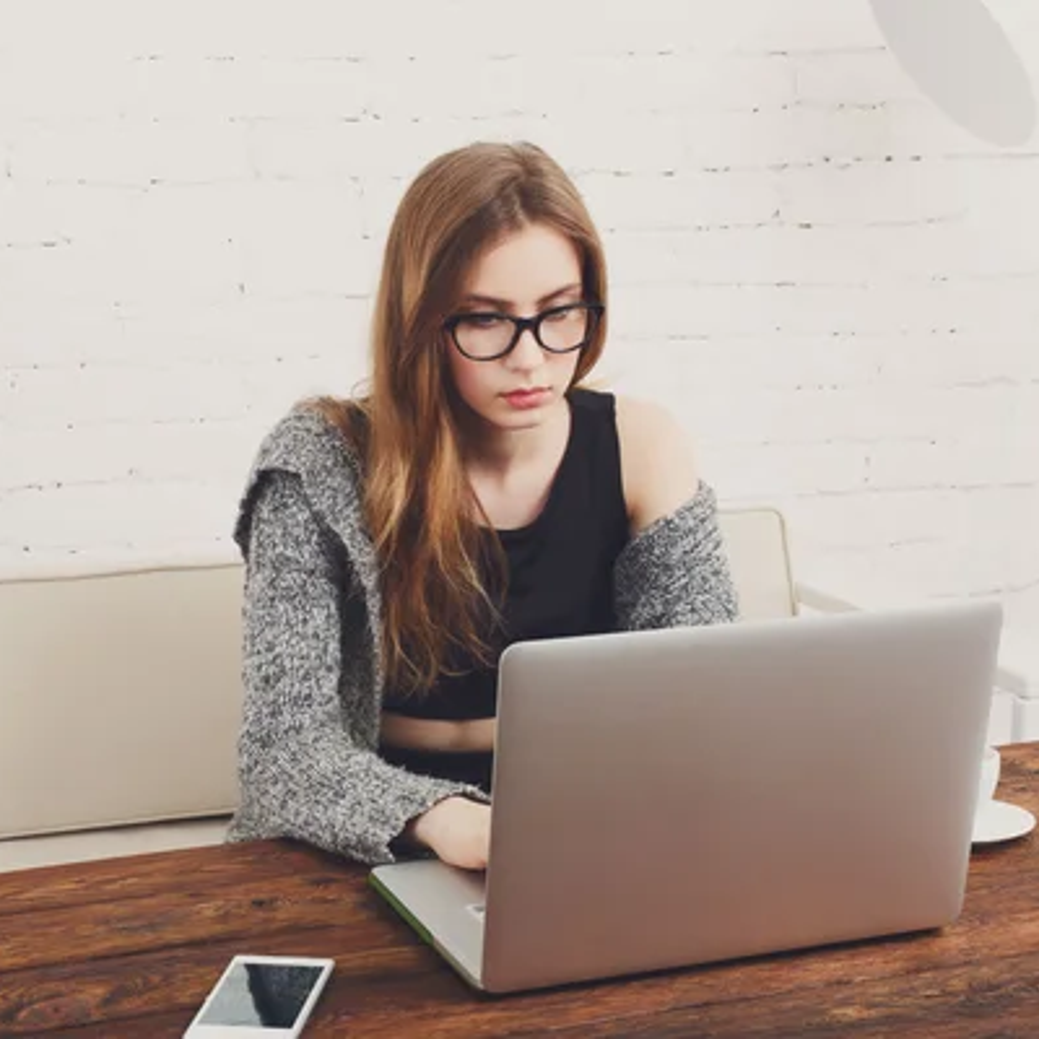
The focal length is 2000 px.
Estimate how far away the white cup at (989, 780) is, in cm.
164.0
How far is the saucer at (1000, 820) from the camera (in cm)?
164.1
